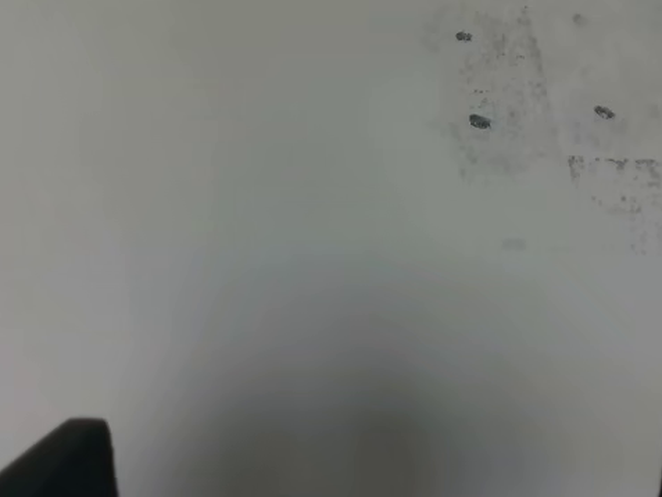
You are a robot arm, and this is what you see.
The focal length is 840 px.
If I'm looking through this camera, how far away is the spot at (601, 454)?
35.2 centimeters.
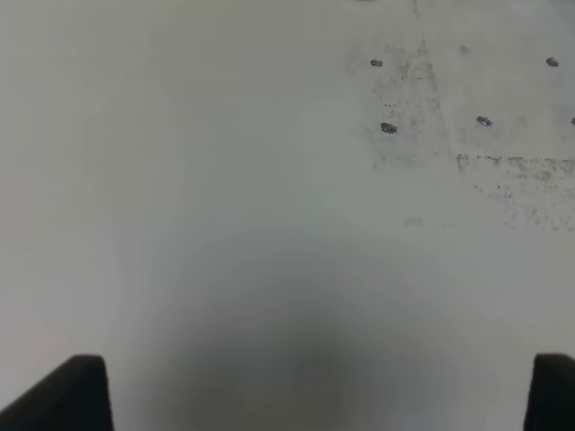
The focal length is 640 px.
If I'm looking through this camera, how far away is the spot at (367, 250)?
39.1 centimeters.
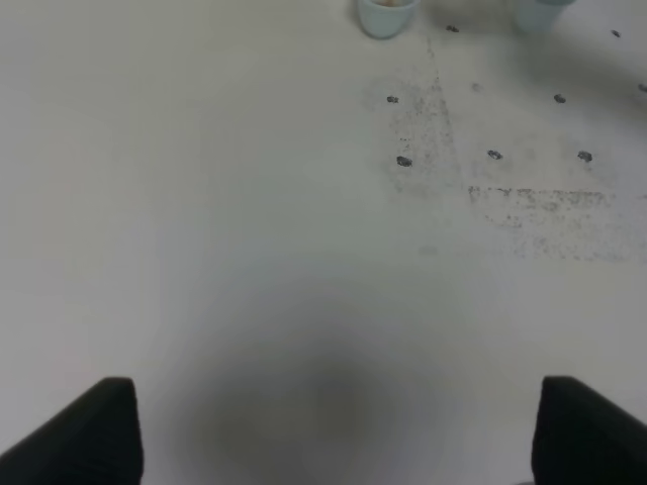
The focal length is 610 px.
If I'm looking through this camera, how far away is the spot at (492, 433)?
34.8 centimeters.
